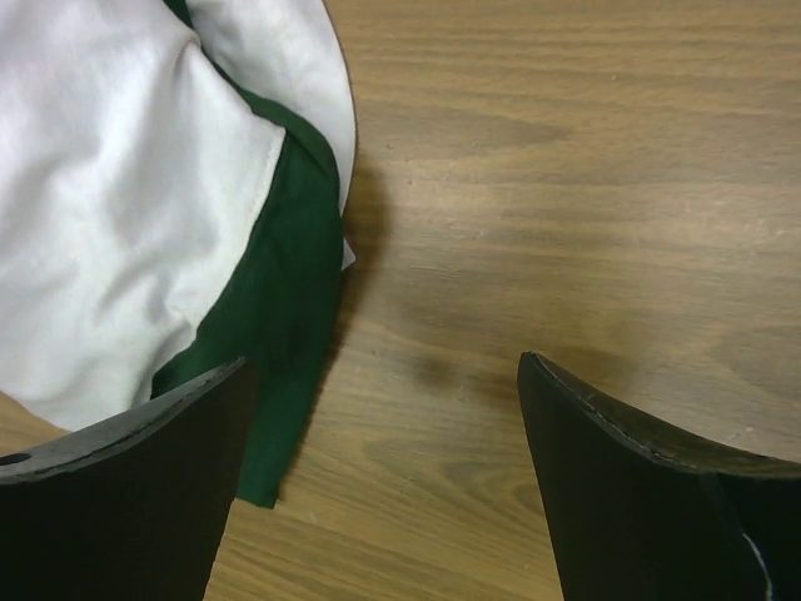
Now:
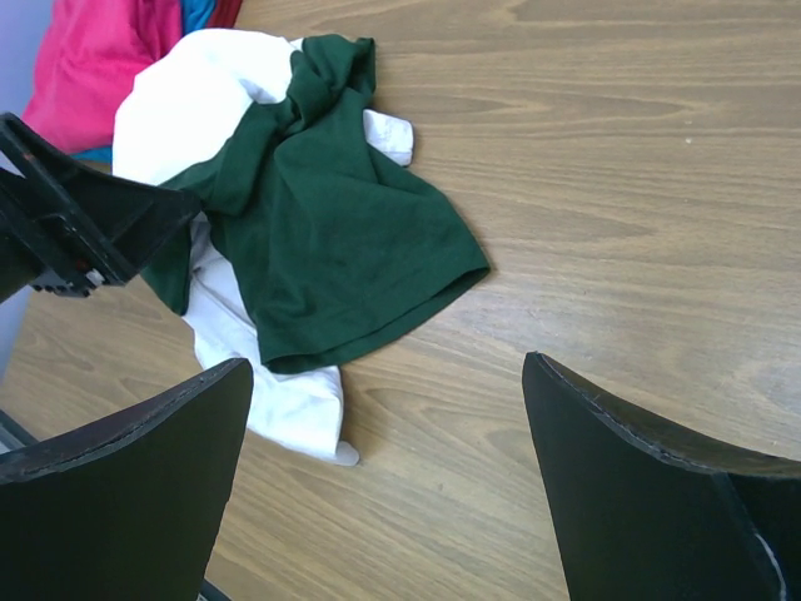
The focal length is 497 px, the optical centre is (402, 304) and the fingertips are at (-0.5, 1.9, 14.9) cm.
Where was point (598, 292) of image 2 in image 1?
[494, 232]
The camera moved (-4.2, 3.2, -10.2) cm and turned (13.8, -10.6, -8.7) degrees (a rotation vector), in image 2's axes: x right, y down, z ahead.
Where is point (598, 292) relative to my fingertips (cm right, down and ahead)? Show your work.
Match in image 1: (494, 232)
Lens distortion: small
With the camera's turn undone = (494, 232) rotated by (-13.8, 10.6, 8.7) degrees = (595, 374)
Parallax in y = 374 - 292 = 82 px
Pixels from centre = 374 - 304 = 70 px
Depth = (focal length * move down - pixels from centre * move ahead) / parallax = (497 * 3.2 - 70 * (-10.2)) / 82 = (1590.4 - (-714)) / 82 = 2304.4 / 82 = 28.1 cm
Right of the camera = (x - centre x) * depth / focal length = (598 - 402) * 28.1 / 497 = 11.1 cm
Down from the camera = (y - centre y) * depth / focal length = (292 - 304) * 28.1 / 497 = -0.7 cm
Offset = (right, down, depth) - fingertips = (11.1, -0.7, 28.1) - (-0.5, 1.9, 14.9) = (11.6, -2.6, 13.2) cm
Is that point where the fingertips would close? no
